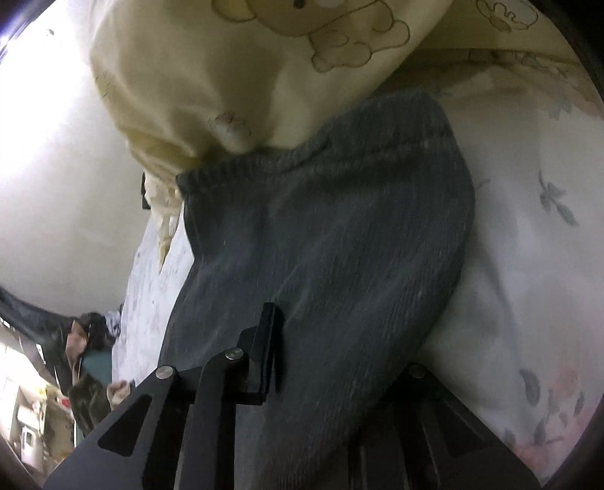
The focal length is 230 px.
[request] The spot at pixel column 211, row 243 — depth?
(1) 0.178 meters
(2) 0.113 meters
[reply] 1
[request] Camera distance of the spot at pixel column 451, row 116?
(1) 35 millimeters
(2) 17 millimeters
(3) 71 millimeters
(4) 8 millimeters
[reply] 3
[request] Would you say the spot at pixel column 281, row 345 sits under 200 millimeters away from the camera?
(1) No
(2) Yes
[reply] 2
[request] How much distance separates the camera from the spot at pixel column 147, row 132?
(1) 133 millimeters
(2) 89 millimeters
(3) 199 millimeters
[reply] 1
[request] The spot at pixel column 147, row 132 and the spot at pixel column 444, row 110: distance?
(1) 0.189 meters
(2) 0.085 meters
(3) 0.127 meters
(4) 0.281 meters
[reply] 1
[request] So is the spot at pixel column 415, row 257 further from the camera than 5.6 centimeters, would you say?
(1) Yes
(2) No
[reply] 1
